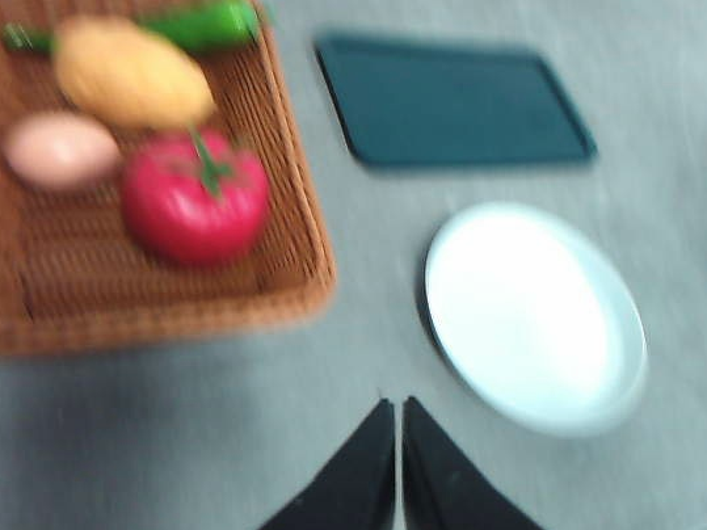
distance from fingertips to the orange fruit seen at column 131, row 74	33.0 cm
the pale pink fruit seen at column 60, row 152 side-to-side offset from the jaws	Left: 19.7 cm
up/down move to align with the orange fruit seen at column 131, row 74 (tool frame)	Up: 5.6 cm
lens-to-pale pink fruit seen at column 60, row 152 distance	34.6 cm
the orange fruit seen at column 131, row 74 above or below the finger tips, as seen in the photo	Above
